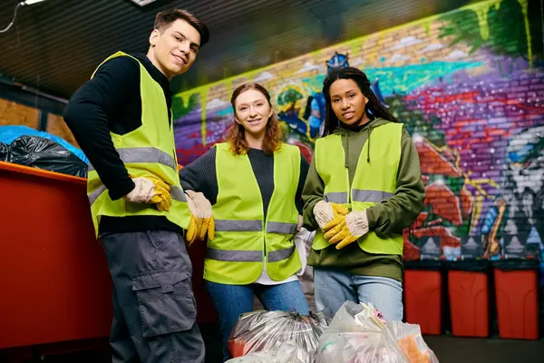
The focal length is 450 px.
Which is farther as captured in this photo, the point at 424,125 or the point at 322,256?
the point at 424,125

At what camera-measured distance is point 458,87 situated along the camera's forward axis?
5.64 meters

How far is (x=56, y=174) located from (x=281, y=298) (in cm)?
106

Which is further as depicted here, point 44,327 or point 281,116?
point 281,116

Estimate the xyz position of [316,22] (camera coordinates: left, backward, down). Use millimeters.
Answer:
(-572, -5730, -2028)

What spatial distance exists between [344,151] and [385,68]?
457 cm

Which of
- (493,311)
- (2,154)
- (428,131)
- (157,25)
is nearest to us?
(157,25)

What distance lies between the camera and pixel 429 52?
5.85m

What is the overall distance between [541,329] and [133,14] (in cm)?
565

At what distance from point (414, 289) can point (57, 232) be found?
150 inches

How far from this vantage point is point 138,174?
4.87 feet

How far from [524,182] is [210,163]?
14.8 feet

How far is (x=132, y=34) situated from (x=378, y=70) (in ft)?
10.6

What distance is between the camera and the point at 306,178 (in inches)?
79.9

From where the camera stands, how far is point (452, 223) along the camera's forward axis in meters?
5.51

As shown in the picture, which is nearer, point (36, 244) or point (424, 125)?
point (36, 244)

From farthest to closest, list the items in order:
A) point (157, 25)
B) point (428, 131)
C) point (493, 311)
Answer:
point (428, 131) > point (493, 311) > point (157, 25)

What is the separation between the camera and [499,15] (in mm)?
5469

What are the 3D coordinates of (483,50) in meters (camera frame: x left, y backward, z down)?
(-2.60, -5.53, -1.61)

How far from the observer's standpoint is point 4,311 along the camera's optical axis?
5.26 feet

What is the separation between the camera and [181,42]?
167 cm

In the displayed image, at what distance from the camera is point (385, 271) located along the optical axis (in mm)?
1712

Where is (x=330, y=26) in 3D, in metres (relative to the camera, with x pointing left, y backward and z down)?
(-0.77, -5.88, -2.02)
